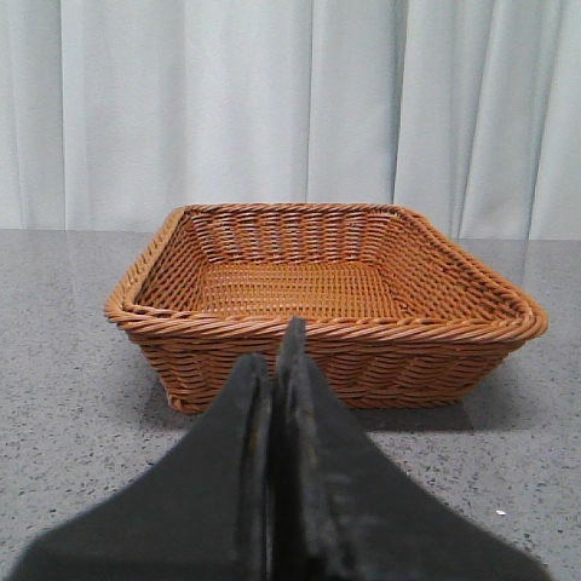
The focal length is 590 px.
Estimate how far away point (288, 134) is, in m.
0.76
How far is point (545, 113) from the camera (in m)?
0.78
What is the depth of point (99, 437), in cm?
31.8
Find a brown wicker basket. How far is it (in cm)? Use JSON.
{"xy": [409, 329], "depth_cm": 29.9}
